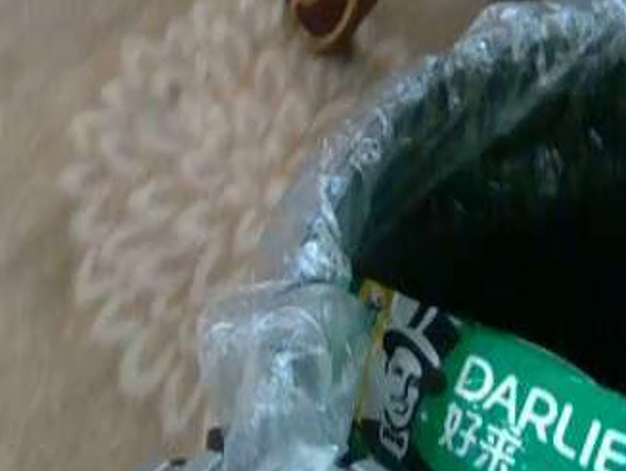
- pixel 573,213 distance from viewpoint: 259 millimetres
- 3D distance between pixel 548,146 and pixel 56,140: 554 millimetres
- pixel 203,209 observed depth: 660 millimetres
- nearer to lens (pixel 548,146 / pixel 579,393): pixel 579,393
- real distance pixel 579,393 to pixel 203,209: 497 millimetres
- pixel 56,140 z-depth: 654 millimetres
